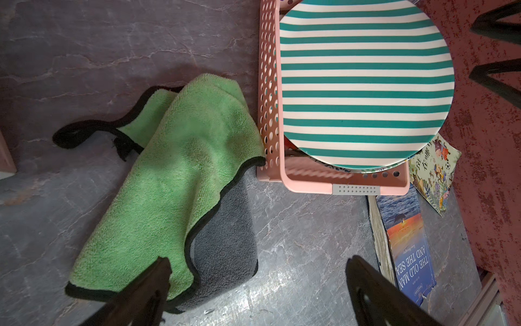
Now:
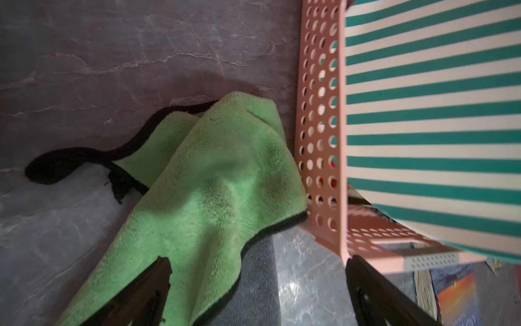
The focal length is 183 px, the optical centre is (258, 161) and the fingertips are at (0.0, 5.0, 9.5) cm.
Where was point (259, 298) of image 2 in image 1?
[238, 228]
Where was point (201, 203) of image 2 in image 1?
[186, 156]
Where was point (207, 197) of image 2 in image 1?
[190, 151]
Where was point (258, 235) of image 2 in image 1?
[232, 181]
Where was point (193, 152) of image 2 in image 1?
[176, 114]
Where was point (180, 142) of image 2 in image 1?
[166, 109]
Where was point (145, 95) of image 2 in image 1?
[136, 82]
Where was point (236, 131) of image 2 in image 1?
[208, 100]
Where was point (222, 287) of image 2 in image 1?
[206, 207]
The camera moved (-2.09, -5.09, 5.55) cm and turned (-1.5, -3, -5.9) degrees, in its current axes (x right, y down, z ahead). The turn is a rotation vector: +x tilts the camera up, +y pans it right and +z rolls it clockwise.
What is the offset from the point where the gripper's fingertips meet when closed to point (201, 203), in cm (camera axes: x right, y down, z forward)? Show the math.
Same point in image 1: (186, 156)
Lens distortion: small
Without the rotation = (186, 156) rotated by (1.5, 3, 5.9) degrees = (198, 145)
Shift in y = 145 - 203 = -58 px
Pixels from centre = 145 - 161 = -16 px
Depth = (focal length × move down - pixels from centre × move ahead) / shift = (183 × (-5.09) - (-16) × 5.55) / (-58) = (-931.47 - (-88.8)) / (-58) = -842.67 / (-58) = 14.5 cm
Right of the camera ≈ -4.5 cm
Down from the camera ≈ 3.1 cm
Offset = (right, down, depth) - fingertips = (-4.5, 3.1, 14.5) - (0.0, 5.0, 9.5) = (-4.5, -1.9, 5.0) cm
Is that point where the fingertips would close? no
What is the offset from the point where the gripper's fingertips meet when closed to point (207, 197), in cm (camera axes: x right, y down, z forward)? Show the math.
Same point in image 1: (190, 151)
Lens distortion: small
Without the rotation = (190, 151) rotated by (1.5, 3, 5.9) degrees = (202, 140)
Shift in y = 140 - 197 = -57 px
Pixels from centre = 140 - 161 = -21 px
Depth = (focal length × move down - pixels from centre × move ahead) / shift = (183 × (-5.09) - (-21) × 5.55) / (-57) = (-931.47 - (-116.55)) / (-57) = -814.92 / (-57) = 14.3 cm
Right of the camera ≈ -4.0 cm
Down from the camera ≈ 2.6 cm
Offset = (right, down, depth) - fingertips = (-4.0, 2.6, 14.3) - (0.0, 5.0, 9.5) = (-4.0, -2.4, 4.8) cm
Is that point where the fingertips would close? no
